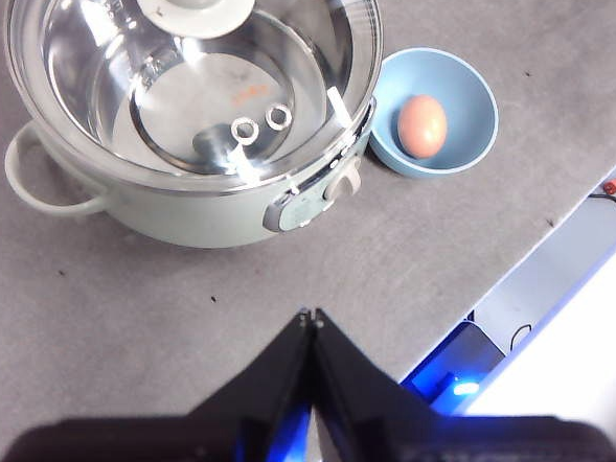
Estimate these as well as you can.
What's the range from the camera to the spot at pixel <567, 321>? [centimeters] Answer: ~48.9 centimeters
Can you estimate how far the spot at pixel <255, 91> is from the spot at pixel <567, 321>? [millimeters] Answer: ~386 millimeters
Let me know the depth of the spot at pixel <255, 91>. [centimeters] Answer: ~41.9 centimeters
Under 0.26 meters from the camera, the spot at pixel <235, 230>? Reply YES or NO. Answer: NO
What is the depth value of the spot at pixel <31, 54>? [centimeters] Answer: ~30.3 centimeters
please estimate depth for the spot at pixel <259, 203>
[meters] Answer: ~0.300 meters
